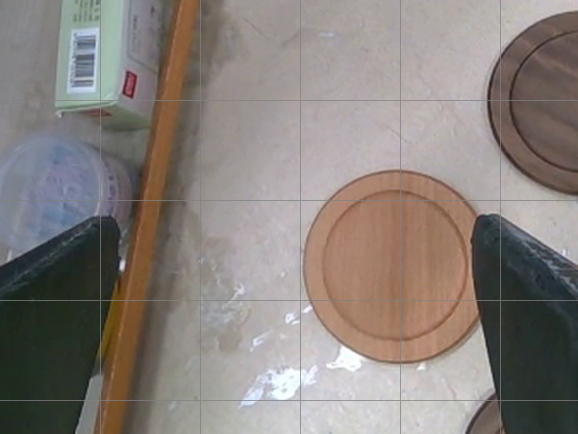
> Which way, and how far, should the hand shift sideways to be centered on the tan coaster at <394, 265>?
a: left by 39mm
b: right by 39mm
b: right by 39mm
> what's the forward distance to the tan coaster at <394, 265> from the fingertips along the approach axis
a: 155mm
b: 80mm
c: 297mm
b: 80mm
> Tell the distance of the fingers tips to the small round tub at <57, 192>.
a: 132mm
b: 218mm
b: 218mm
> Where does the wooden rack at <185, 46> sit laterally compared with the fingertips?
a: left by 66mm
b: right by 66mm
a: left by 66mm
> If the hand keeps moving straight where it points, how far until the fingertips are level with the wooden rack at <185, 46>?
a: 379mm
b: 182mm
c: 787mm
b: 182mm
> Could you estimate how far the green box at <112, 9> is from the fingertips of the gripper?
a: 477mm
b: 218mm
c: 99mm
b: 218mm
